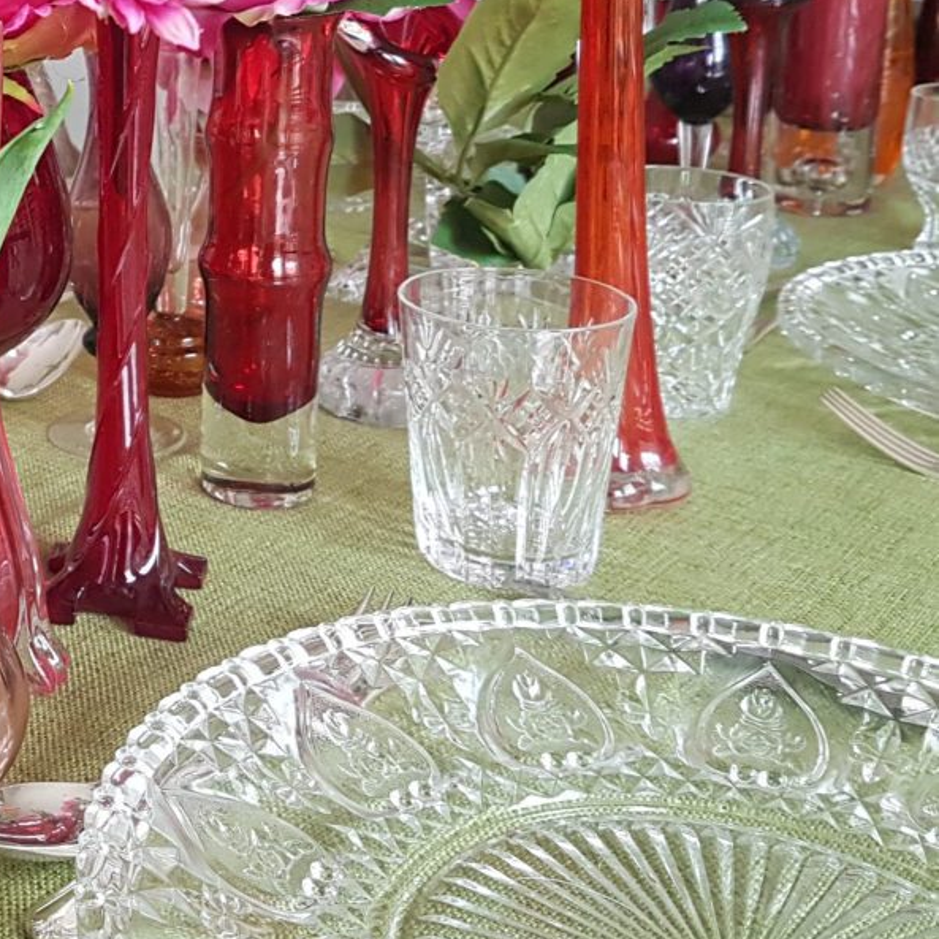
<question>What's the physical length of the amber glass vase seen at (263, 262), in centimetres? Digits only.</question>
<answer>16.5</answer>
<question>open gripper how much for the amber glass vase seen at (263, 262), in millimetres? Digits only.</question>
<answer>43</answer>
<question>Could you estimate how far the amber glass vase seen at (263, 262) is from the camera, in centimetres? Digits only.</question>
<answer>88.9</answer>
